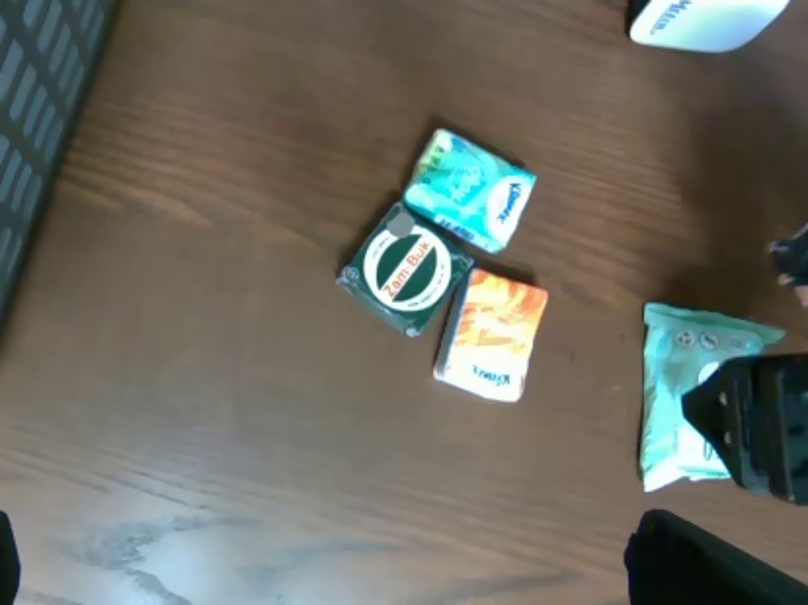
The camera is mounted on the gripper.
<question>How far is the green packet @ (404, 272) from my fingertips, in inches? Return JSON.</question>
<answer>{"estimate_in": 12.5}</answer>
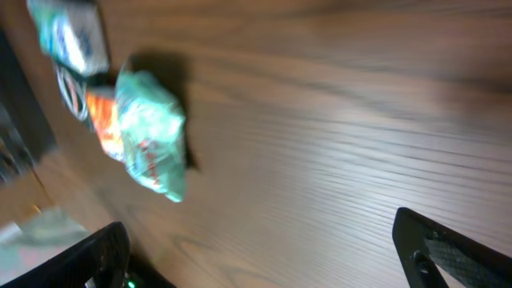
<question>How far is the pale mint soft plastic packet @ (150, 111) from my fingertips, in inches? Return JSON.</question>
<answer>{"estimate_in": 5.5}</answer>
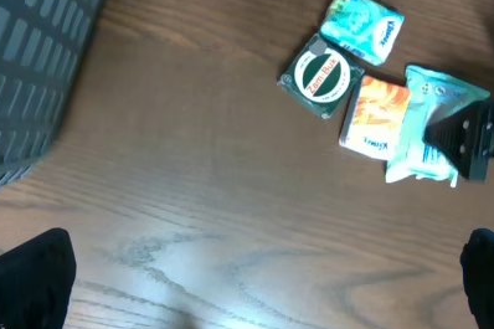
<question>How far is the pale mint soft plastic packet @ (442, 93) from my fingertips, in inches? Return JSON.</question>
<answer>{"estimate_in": 14.5}</answer>
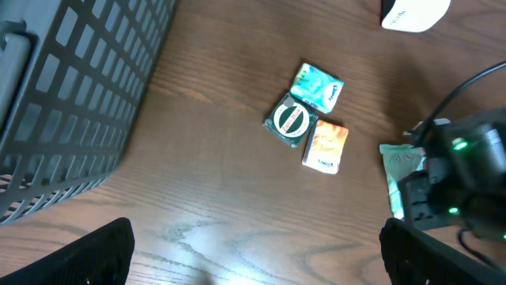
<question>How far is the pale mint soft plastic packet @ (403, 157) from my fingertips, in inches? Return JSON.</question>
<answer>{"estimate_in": 16.0}</answer>
